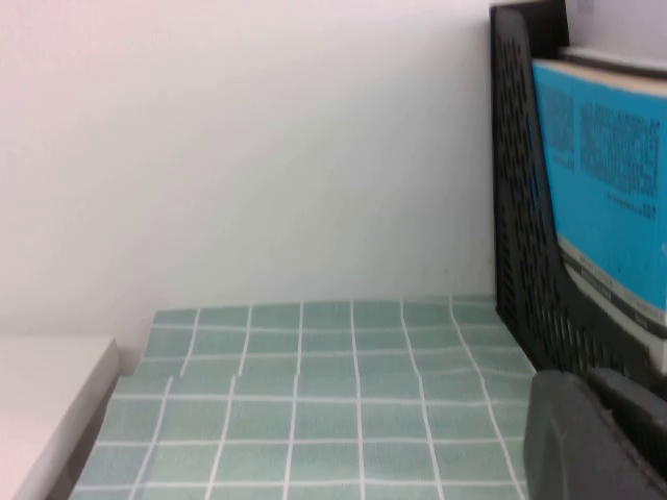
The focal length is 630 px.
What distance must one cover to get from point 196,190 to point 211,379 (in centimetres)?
17.9

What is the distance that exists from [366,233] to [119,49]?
27.5 cm

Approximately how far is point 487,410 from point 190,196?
326 millimetres

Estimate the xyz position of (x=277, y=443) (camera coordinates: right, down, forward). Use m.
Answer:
(-0.042, 0.134, 0.458)

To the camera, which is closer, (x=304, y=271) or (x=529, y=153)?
(x=529, y=153)

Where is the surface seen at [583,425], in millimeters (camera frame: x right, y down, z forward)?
(35, 24, 92)

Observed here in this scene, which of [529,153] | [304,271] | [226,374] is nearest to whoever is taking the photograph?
[529,153]

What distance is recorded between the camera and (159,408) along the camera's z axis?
49.5 centimetres

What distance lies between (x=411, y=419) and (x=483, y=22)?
33.7cm

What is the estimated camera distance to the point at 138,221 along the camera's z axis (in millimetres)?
603

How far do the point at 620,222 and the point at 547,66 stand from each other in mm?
123

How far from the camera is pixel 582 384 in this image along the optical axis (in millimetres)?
106

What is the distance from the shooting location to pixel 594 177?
374 mm

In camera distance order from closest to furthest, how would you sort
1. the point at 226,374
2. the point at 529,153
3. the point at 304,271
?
the point at 529,153 → the point at 226,374 → the point at 304,271

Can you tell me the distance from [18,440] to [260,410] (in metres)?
0.18

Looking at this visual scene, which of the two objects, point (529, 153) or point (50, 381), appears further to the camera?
point (50, 381)

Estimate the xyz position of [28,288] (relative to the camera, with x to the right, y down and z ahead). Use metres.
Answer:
(-0.299, 0.030, 0.623)

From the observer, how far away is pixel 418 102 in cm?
57.2

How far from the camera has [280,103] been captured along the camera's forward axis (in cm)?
56.6

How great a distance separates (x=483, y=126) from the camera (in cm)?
58.5

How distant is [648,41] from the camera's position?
39.0cm

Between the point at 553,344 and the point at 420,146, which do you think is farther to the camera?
the point at 420,146

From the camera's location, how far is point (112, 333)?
0.65m
